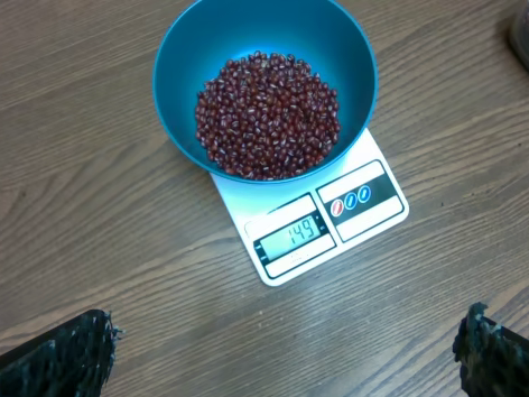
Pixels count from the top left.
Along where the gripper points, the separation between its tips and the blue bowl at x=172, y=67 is 236 mm.
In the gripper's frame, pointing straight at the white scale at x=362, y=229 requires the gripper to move down.
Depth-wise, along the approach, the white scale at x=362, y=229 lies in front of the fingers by 221 mm.
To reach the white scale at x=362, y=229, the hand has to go right.
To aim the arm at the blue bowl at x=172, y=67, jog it 94 mm left and 41 mm up.
